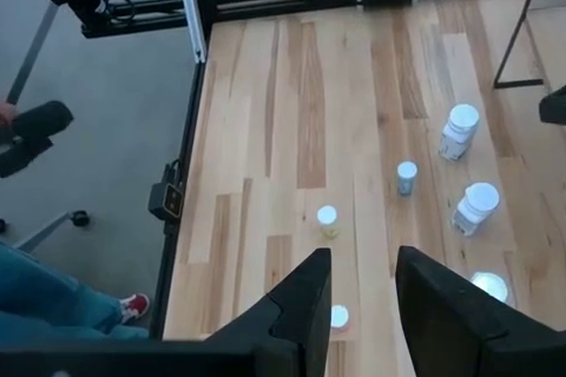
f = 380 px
If I tell you to grab whichever is farther left in the image, which do you take, the white cap @ (328, 213) or the white bottle @ (480, 202)?
Answer:
the white cap
To close the gap between the white bottle @ (480, 202) and the white cap @ (328, 213) by moving only the white cap @ (328, 213), which way should the arm slide it in the image, left or right?
Answer:
right
